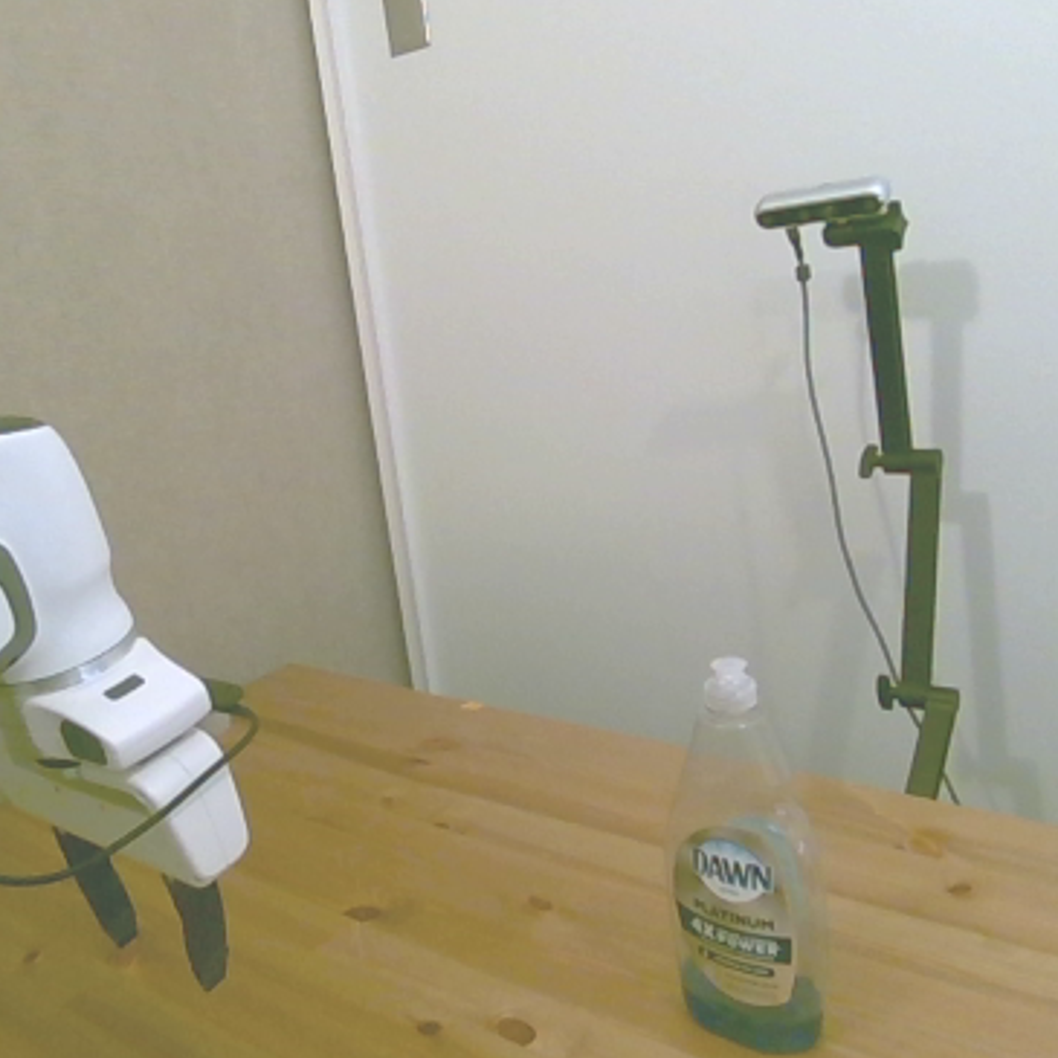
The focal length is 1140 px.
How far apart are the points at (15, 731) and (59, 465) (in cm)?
14.6
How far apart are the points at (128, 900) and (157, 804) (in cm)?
18.3
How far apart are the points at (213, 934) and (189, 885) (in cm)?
4.5
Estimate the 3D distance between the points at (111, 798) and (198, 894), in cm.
7.5
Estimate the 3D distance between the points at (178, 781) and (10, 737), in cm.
10.3
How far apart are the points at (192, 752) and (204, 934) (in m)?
0.131
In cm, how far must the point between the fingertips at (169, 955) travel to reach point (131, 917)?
4.2
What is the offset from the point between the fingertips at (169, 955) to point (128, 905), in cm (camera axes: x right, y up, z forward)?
-3.2, 2.3, 2.2
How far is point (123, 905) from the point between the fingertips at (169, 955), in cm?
4.6
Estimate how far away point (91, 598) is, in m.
0.601
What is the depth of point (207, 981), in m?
0.669
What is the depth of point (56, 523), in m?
0.580
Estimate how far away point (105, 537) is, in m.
0.613
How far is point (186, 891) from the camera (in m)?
0.637
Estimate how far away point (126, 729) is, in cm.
57.5
